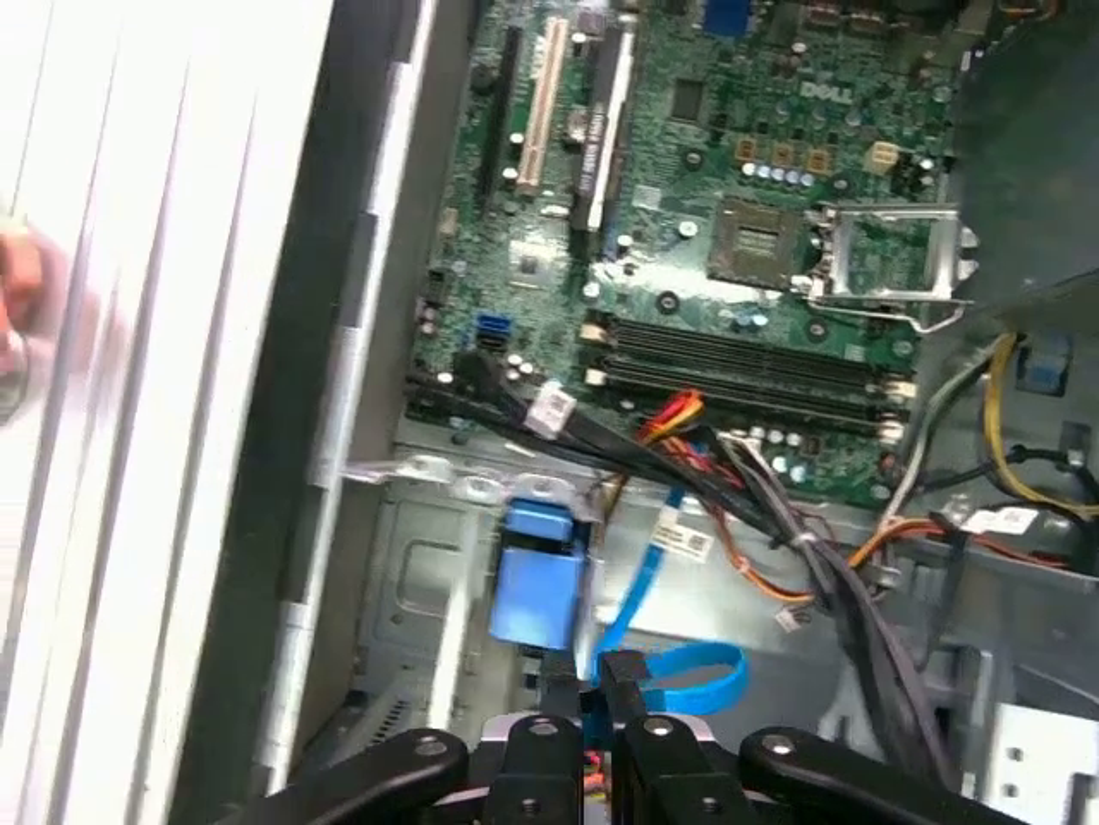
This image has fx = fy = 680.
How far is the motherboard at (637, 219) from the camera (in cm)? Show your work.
True span ≈ 24.7 cm
Opposite edges: (446, 197), (959, 257)
Apparent span = √((959 - 446)² + (257 - 197)²) = 516 px
Distance = focal length × true span / apparent span = 680 × 24.7 / 516 = 32.6 cm
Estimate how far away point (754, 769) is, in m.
0.110
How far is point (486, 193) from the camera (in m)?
0.340
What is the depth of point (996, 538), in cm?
25.1
